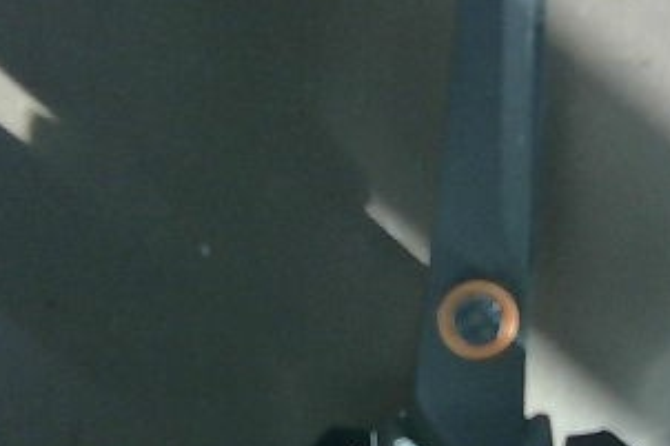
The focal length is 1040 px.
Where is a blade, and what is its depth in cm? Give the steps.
Location: (471, 396)
Endpoints: (450, 85), (536, 90)
Span in the image = sqrt((536 - 450)^2 + (90 - 85)^2) = 86 px
Physical span ≈ 1.2 cm
Depth = focal length * physical span / span in the image = 1040 * 1.2 / 86 = 14.5 cm
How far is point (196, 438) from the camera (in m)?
0.153
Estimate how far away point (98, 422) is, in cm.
15.3
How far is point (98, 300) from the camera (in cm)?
15.0
